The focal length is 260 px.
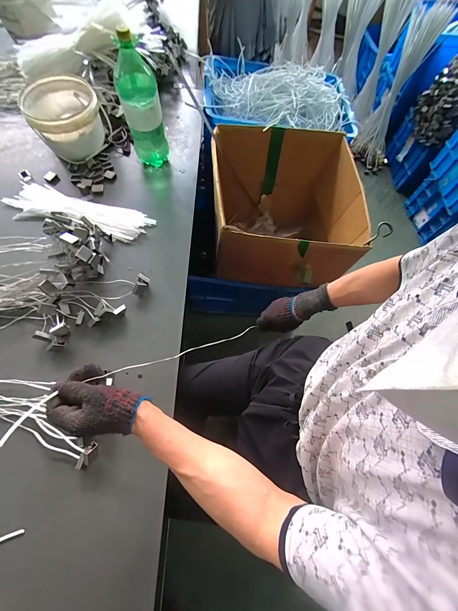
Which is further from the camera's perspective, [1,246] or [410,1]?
[410,1]

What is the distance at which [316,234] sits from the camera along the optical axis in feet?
4.22

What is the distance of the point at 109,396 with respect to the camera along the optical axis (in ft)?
1.26

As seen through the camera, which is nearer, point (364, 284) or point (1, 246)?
point (364, 284)

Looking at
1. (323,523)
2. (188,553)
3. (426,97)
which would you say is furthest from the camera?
(426,97)

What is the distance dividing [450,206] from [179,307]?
70.90 inches

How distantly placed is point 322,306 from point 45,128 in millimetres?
947

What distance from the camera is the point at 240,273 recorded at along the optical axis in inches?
41.32

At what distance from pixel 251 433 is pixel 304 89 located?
1442 mm

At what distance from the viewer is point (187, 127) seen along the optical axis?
3.299 feet

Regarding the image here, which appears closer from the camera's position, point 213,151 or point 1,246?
point 1,246

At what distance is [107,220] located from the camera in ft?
2.52

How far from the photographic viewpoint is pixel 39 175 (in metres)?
0.85

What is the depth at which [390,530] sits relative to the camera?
0.22 m

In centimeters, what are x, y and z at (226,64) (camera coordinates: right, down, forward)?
(-1.3, -120.1, 130.2)

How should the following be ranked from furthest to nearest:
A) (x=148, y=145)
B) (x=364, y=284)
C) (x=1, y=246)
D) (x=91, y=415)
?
(x=148, y=145) → (x=1, y=246) → (x=364, y=284) → (x=91, y=415)

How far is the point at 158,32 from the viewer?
1022 millimetres

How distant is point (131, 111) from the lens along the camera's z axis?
0.72 m

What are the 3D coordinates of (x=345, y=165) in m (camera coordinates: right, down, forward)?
(0.464, -0.555, 1.039)

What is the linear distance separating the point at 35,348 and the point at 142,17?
52.25 inches

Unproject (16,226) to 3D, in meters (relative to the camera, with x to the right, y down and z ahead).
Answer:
(-0.634, -0.235, 0.779)

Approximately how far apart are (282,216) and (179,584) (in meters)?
1.60

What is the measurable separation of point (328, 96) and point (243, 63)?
1.512 ft
